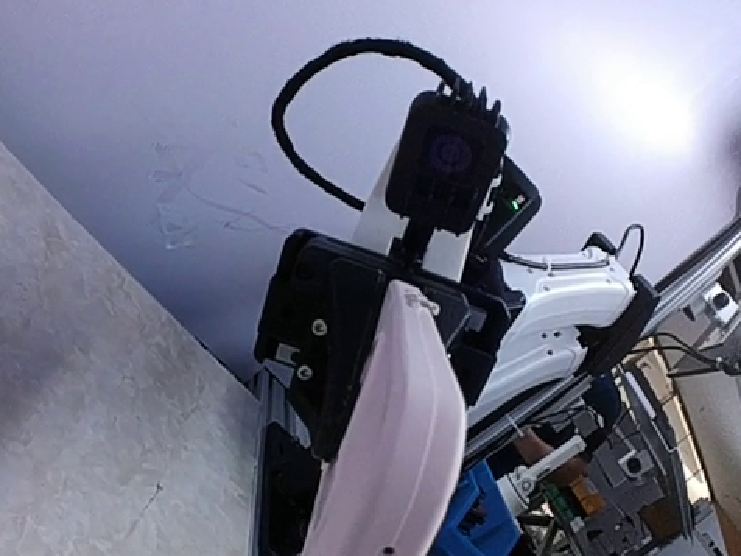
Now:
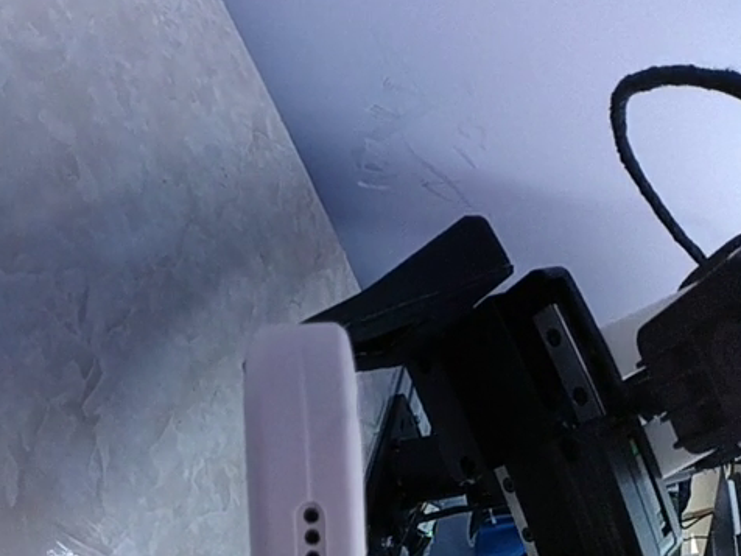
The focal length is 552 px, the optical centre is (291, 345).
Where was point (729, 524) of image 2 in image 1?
[644, 412]
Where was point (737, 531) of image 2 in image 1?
[652, 416]
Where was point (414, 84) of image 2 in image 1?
[183, 139]
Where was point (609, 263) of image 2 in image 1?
hidden
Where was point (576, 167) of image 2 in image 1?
[357, 154]
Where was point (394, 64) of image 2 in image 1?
[159, 127]
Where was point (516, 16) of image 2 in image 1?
[252, 40]
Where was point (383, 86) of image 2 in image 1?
[156, 151]
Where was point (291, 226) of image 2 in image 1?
[106, 311]
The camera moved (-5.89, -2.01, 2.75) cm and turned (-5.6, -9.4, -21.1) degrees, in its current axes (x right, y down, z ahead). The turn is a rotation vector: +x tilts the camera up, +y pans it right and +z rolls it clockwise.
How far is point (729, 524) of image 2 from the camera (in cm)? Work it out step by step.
Same point in image 1: (644, 412)
Lens distortion: too large to triangulate
Estimated depth ≈ 51.9 cm
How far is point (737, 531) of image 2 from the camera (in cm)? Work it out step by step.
Same point in image 1: (652, 416)
Lens distortion: too large to triangulate
Estimated depth ≈ 49.2 cm
